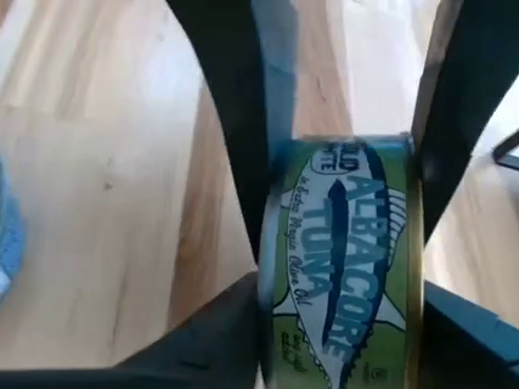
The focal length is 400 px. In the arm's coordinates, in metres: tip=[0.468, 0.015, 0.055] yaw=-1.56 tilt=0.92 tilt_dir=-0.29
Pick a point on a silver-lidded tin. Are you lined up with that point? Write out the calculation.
Silver-lidded tin: pixel (342, 230)
Where the gripper would land if lowered vertically: (335, 286)
Error right in the image ~ -0.013 m
Error up in the image ~ 0.001 m
Image right, in the arm's axes = (cos(yaw), sin(yaw)) = (cos(-1.56), sin(-1.56)) = (0.011, -1.000)
Image up, in the arm's axes = (-sin(yaw), cos(yaw)) = (1.000, 0.011)
Move = error right * image right + error up * image up = -0.013 * (0.011, -1.000) + 0.001 * (1.000, 0.011) = (0.001, 0.013) m
New position = tip + move = (0.468, 0.015) + (0.001, 0.013) = (0.469, 0.028) m
Length of the move = sqrt(0.001**2 + 0.013**2) = 0.013 m
Lined up (within 0.02 m)? 0.013 < 0.02, so yes
